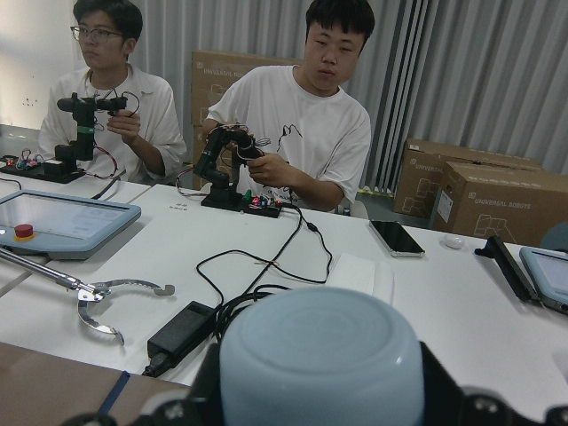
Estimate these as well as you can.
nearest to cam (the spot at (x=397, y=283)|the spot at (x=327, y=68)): The spot at (x=397, y=283).
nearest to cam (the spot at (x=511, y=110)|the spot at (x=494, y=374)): The spot at (x=494, y=374).
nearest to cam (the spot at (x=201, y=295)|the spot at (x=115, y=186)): The spot at (x=201, y=295).
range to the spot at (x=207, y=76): 272.0 cm.
